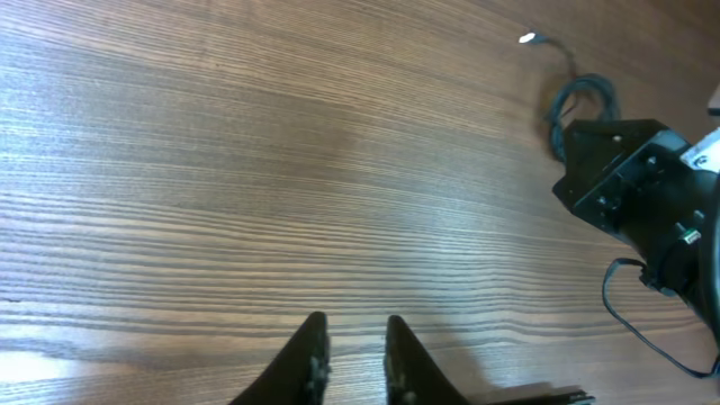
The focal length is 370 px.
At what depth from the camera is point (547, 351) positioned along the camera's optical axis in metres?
0.513

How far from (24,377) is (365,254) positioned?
30.6cm

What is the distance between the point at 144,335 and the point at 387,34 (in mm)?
380

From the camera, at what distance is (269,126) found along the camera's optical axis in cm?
35.2

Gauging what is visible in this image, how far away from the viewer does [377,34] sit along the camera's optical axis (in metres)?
0.389

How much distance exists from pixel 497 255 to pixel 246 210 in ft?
1.034

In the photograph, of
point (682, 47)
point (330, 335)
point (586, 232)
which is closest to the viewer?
point (330, 335)

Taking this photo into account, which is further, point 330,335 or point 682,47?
point 682,47

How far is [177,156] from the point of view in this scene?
12.71 inches

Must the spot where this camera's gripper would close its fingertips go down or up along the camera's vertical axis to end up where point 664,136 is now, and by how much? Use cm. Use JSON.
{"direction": "up", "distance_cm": 7.0}

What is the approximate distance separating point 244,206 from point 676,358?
30.53 inches

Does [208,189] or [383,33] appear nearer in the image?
[208,189]

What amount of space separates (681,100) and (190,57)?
74.1 centimetres

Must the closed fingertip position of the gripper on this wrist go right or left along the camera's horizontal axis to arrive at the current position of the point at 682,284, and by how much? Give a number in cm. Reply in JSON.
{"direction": "right", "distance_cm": 16.6}

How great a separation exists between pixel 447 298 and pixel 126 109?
385 millimetres

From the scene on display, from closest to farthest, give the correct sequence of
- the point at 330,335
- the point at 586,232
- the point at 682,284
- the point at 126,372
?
the point at 682,284 → the point at 126,372 → the point at 330,335 → the point at 586,232

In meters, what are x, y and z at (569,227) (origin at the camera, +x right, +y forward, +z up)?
(0.298, 0.516, -0.035)

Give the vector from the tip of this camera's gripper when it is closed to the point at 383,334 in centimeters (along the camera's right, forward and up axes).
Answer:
(2.6, 31.7, -11.4)

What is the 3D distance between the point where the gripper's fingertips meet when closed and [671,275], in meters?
0.190

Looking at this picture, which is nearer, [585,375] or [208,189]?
[208,189]

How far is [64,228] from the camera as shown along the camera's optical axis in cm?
29.4

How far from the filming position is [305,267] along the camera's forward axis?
0.373 meters

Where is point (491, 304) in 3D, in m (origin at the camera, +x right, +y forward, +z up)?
(0.168, 0.469, -0.130)

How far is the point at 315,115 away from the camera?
1.209 ft

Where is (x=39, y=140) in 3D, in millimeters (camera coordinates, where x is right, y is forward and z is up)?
(-253, 285, 50)

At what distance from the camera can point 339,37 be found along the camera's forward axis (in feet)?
1.226

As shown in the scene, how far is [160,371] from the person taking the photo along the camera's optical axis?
12.89 inches
